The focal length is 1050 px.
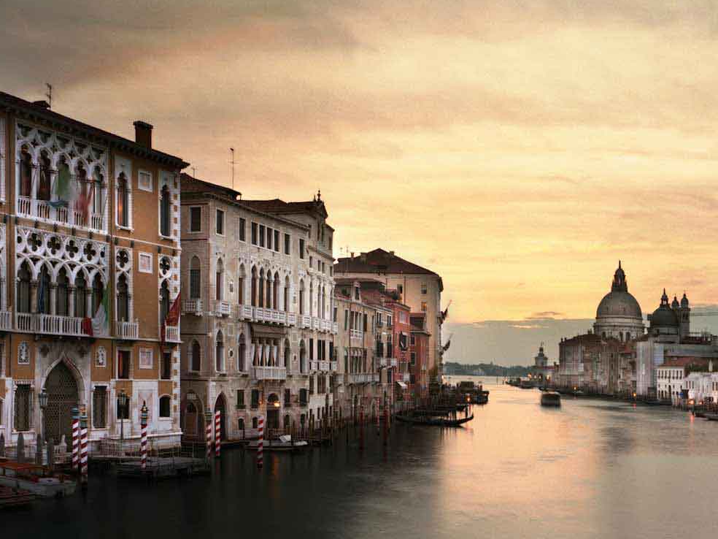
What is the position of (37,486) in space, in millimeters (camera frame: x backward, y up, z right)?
(-29127, -5856, -8616)

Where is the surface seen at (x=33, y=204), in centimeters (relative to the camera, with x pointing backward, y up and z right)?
(-3435, 204, -1026)

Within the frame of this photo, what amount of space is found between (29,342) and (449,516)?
14.5m

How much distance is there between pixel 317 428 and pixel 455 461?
422 inches

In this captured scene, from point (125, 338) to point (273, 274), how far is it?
12509 mm

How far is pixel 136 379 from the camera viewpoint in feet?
127

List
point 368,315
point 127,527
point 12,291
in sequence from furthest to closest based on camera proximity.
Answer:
point 368,315 > point 12,291 > point 127,527

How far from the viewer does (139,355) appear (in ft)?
128

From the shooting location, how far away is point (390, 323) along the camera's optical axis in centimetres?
7742

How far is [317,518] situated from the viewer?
28261 millimetres

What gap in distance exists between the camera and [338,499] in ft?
105

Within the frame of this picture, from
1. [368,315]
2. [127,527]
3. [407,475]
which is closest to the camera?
[127,527]

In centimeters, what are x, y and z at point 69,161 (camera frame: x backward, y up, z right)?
(-3601, 360, -957)

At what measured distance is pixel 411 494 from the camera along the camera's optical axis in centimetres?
3405

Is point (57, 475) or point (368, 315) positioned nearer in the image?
point (57, 475)

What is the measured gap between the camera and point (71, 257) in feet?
118

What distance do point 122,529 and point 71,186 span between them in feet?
47.2

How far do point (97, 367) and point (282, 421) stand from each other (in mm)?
15036

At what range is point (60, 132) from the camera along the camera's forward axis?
35.6 metres

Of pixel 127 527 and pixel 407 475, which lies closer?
pixel 127 527

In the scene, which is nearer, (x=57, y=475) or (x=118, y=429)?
(x=57, y=475)

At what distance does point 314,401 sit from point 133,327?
721 inches

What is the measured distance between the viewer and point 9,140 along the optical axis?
110 feet
